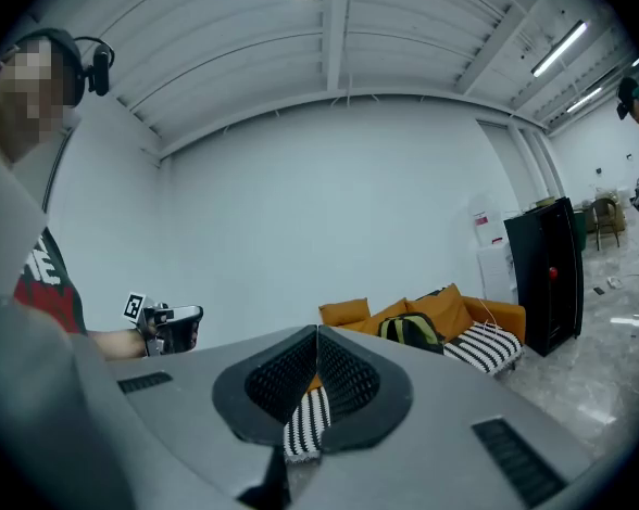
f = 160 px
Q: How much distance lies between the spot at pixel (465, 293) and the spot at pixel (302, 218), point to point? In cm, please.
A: Just about 163.5cm.
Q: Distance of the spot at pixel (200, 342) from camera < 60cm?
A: nope
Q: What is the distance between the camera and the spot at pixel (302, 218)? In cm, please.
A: Close to 131.7cm.
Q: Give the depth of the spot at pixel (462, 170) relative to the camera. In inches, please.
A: I'd estimate 51.8in.
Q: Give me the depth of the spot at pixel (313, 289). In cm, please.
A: Somewhere near 126.2cm.
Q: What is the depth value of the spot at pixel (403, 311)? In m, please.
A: It's 1.071m away.
